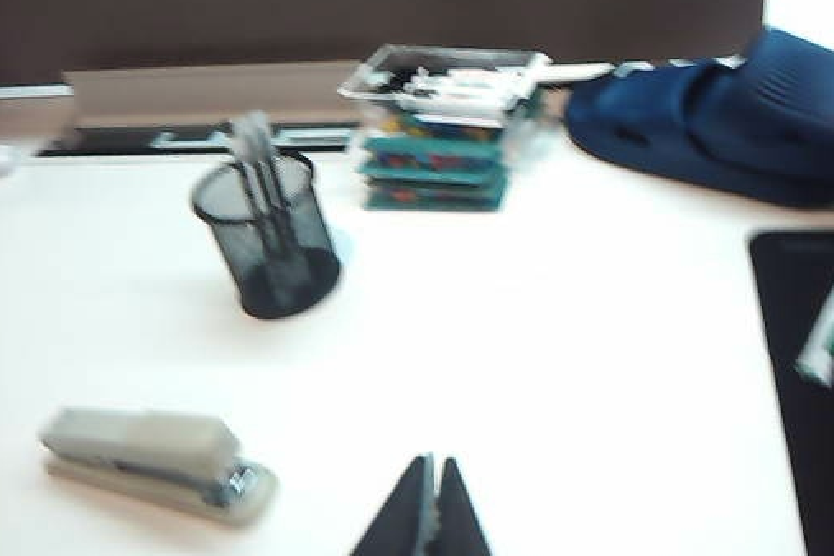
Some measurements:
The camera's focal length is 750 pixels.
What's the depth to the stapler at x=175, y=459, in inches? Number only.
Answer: 16.6
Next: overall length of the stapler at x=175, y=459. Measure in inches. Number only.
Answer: 5.9
